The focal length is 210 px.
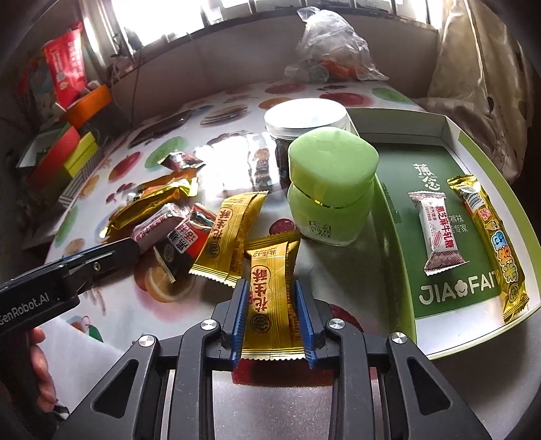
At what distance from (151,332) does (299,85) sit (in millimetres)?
506

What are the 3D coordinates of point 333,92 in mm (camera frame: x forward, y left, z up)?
(328, -124, 269)

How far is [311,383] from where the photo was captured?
9.0 cm

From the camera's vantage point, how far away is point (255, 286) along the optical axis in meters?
0.117

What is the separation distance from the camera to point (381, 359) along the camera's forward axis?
2.39 inches

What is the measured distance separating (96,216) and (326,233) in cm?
33.0

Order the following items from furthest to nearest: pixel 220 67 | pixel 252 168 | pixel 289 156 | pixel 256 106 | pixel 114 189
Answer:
1. pixel 220 67
2. pixel 256 106
3. pixel 114 189
4. pixel 252 168
5. pixel 289 156

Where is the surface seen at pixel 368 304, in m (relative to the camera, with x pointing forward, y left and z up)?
(0.112, -0.061, -0.046)

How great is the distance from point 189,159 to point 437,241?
0.891 ft

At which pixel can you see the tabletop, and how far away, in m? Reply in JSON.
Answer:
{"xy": [342, 261], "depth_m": 0.133}

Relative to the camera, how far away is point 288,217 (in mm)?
164

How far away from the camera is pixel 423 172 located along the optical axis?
6.25 inches

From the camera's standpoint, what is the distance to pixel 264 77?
472 mm

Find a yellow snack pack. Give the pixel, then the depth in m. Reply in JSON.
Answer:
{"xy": [272, 288], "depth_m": 0.113}

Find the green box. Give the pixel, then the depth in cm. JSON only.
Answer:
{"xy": [399, 217], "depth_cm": 13.8}

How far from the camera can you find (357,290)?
11.9cm

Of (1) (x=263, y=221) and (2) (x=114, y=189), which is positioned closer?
(1) (x=263, y=221)

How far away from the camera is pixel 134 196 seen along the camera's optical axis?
223 mm

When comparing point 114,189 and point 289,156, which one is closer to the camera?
point 289,156

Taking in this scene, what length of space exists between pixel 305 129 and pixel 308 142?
0.110ft
